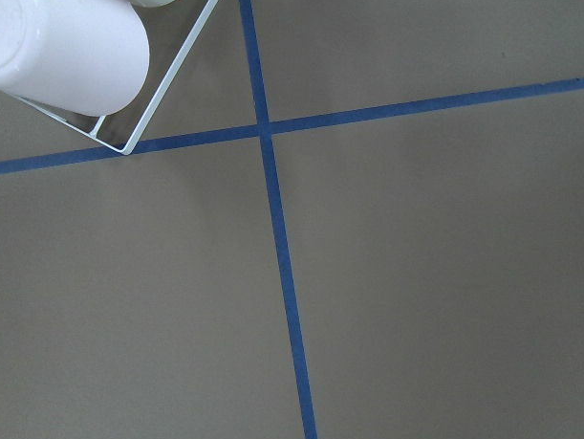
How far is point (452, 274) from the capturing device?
0.364 metres

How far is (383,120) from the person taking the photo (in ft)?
1.193

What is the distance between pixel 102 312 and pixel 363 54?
29.7 cm

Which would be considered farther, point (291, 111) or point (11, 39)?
point (291, 111)

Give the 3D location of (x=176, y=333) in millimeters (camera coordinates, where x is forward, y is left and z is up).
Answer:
(357, 93, -91)

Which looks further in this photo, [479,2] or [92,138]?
[479,2]

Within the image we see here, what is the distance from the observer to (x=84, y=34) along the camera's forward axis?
22.1cm

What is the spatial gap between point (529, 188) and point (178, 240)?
29.2 centimetres

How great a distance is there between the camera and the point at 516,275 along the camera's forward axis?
1.199ft

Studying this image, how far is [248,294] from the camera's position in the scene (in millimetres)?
359

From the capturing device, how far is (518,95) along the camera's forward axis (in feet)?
1.203

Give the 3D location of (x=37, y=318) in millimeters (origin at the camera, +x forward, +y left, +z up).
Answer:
(354, 202, -78)

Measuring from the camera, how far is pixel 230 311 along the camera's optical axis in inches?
14.13

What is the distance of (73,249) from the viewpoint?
0.356 m

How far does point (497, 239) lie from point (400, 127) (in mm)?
122

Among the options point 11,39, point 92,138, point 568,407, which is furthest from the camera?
point 568,407

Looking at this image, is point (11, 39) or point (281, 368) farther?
point (281, 368)

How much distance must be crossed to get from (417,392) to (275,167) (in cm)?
21.7

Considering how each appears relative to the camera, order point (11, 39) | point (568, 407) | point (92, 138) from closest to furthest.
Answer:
point (11, 39)
point (92, 138)
point (568, 407)

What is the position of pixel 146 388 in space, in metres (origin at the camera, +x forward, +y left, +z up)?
(0.356, 0.116, -0.135)

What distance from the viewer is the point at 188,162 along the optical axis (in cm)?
35.9

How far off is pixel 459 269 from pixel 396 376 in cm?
10.2

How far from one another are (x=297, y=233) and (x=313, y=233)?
0.013m
